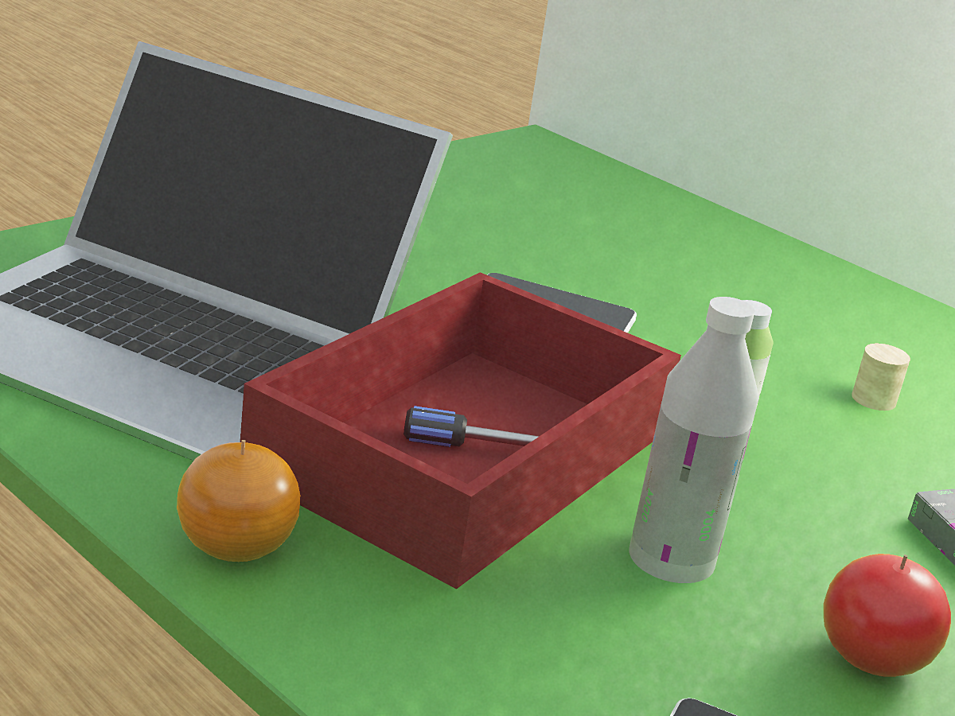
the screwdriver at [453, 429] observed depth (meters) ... 1.13
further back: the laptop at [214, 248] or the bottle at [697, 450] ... laptop
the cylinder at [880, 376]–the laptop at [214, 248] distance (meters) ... 0.60
